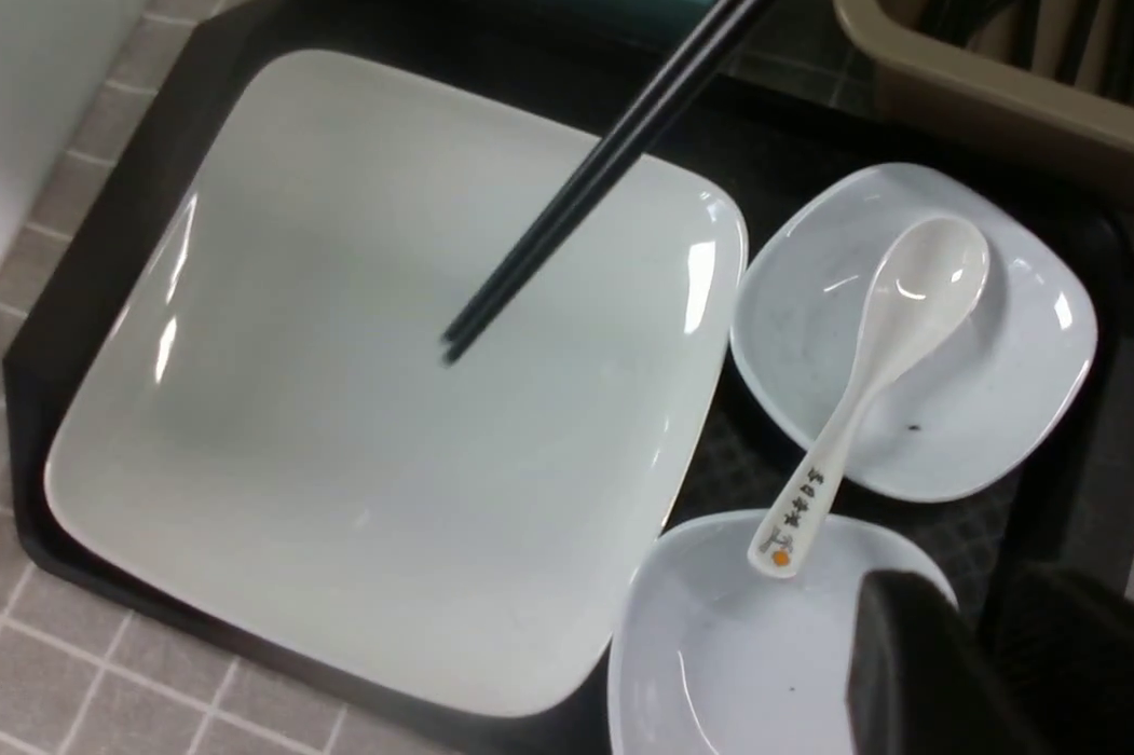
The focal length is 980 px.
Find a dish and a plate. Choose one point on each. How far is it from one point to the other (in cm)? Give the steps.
Dish: pixel (327, 483), depth: about 39.9 cm
Plate: pixel (735, 637), depth: about 38.1 cm
Difference in the image plane: about 17.4 cm
Depth difference = 39.9 - 38.1 = 1.8 cm
Distance = sqrt(difference in the image plane^2 + depth difference^2) = sqrt(17.4^2 + 1.8^2) = 17.5 cm
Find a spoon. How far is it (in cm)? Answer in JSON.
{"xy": [931, 271], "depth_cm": 40.3}
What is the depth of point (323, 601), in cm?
38.3
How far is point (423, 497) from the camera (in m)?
0.40
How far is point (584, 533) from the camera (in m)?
0.39
